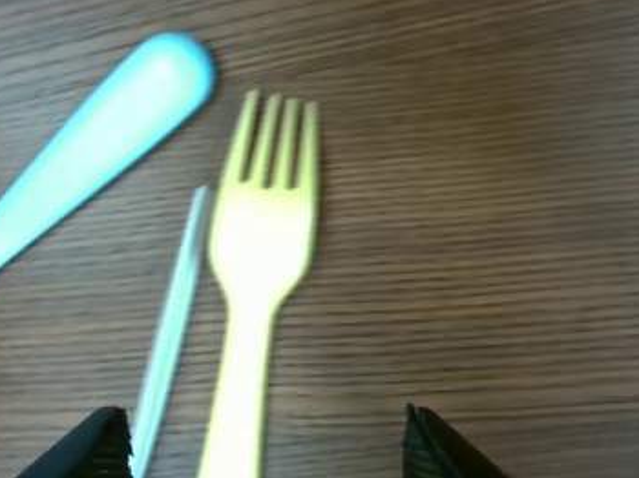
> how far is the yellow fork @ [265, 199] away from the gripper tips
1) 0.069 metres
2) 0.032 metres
1
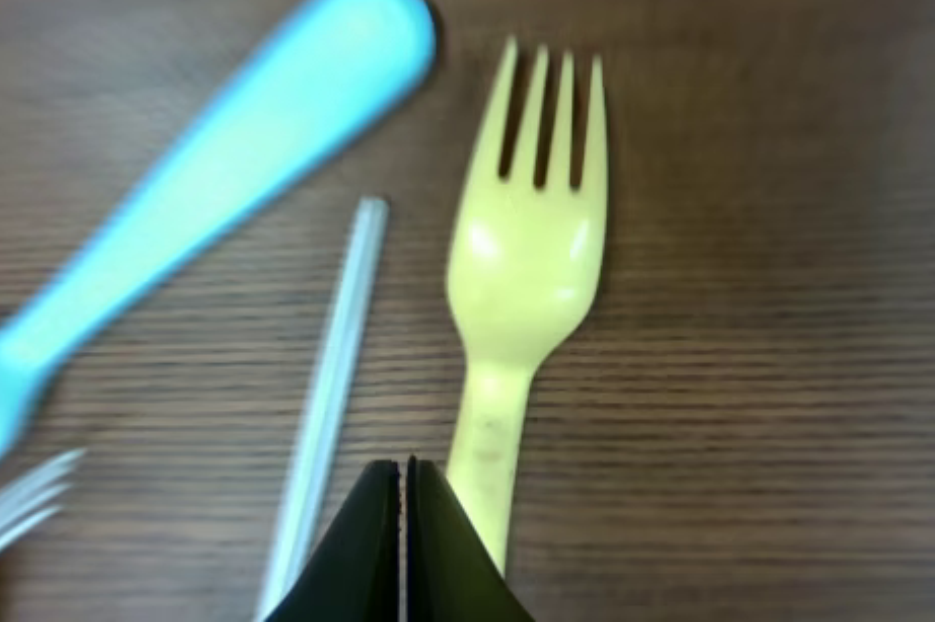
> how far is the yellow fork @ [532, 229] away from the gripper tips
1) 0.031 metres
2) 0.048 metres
2
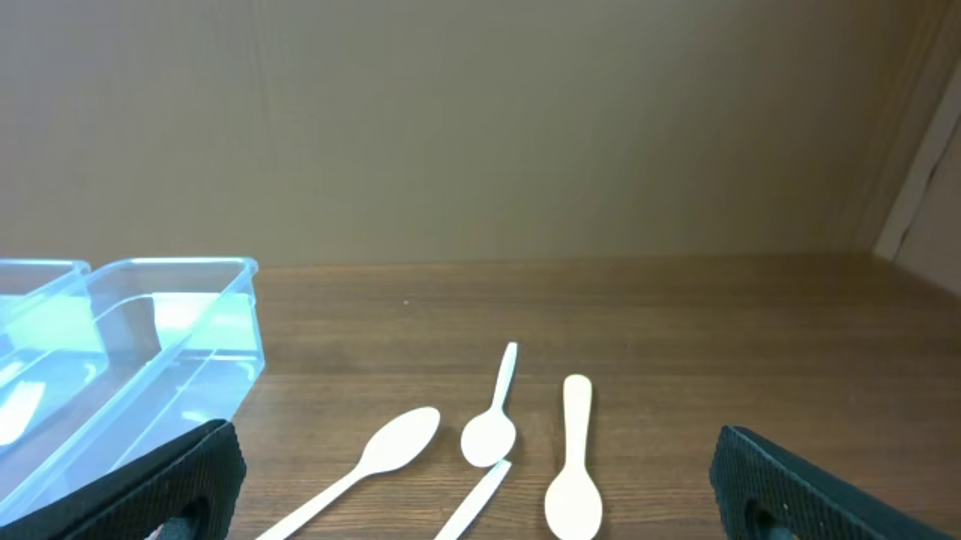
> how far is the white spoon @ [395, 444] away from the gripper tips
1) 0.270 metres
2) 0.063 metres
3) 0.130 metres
1
